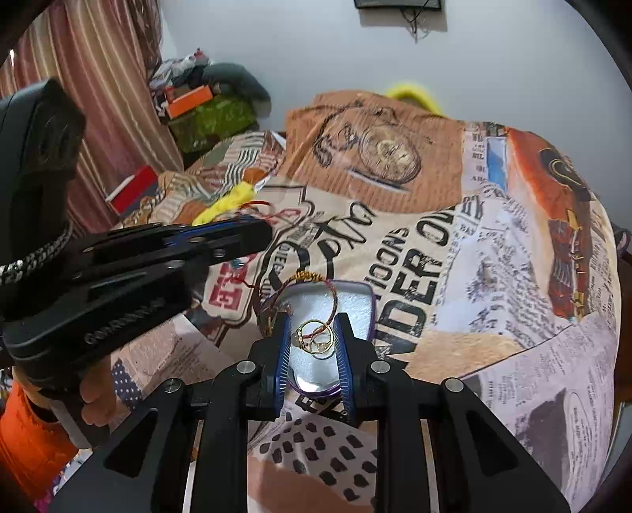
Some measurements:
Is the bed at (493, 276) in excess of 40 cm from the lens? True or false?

False.

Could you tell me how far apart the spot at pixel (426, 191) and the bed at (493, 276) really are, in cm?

25.1 cm.

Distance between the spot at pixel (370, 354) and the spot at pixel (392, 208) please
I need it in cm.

34.5 cm.

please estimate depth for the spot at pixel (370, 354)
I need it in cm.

8.7 cm.

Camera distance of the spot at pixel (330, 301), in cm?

20.1 cm.

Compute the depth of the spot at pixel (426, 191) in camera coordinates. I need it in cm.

39.2 cm.

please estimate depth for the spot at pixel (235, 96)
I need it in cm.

124.2 cm.

